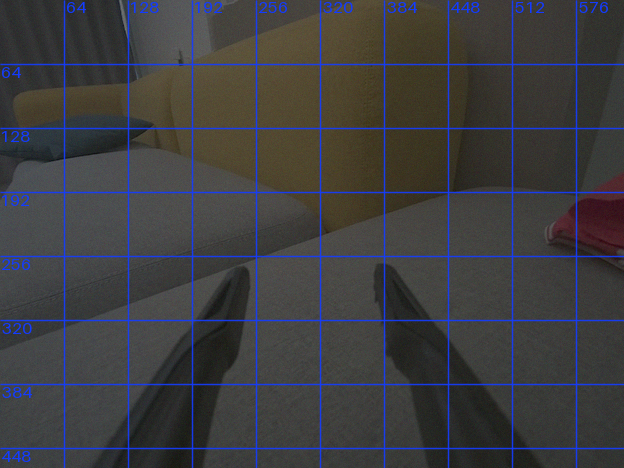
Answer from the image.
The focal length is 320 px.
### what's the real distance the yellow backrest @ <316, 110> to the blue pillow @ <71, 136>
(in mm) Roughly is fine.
Somewhere around 1184 mm.

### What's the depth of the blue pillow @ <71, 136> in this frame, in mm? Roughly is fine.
Roughly 1251 mm from the viewpoint.

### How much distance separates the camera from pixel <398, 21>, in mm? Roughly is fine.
504 mm from the camera.

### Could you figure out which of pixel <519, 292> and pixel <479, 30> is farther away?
Pixel <479, 30> is more distant.

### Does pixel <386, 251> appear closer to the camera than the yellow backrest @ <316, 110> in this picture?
Yes

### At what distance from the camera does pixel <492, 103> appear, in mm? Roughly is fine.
The depth is 635 mm.

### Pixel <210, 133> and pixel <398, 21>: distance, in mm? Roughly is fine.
Estimated: 708 mm.

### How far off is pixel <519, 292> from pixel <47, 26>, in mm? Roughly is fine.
Close to 3769 mm.

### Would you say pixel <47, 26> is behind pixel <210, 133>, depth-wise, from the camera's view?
Yes

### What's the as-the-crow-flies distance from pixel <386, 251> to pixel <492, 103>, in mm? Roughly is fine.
approx 510 mm

